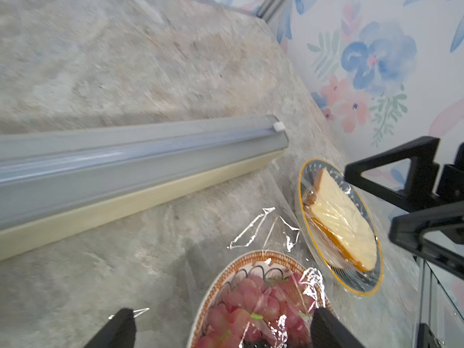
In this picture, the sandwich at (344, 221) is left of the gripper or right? Right
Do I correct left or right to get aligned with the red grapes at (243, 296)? Right
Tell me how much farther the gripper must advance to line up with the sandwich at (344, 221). 22.8 centimetres
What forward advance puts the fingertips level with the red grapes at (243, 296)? 8.2 centimetres
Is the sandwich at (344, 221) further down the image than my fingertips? No
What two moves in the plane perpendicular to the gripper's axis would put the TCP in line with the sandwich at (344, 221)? Right: 17.6 centimetres, down: 12.5 centimetres
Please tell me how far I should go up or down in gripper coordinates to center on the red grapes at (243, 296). Down: 9.2 centimetres
